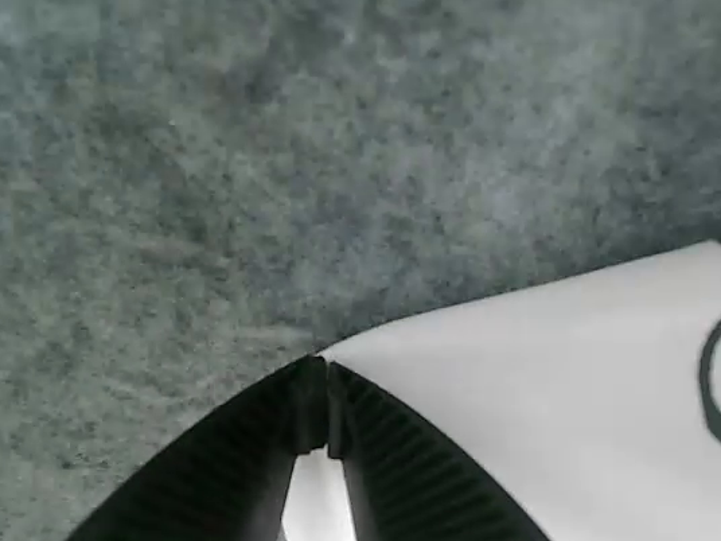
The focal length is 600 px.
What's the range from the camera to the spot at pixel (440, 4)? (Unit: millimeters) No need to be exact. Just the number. 101
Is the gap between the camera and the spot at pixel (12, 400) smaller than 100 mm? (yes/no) No
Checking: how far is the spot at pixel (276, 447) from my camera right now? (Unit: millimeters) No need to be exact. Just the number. 104
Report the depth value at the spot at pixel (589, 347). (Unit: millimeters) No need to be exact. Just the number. 119
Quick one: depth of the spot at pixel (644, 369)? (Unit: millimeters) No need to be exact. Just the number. 118
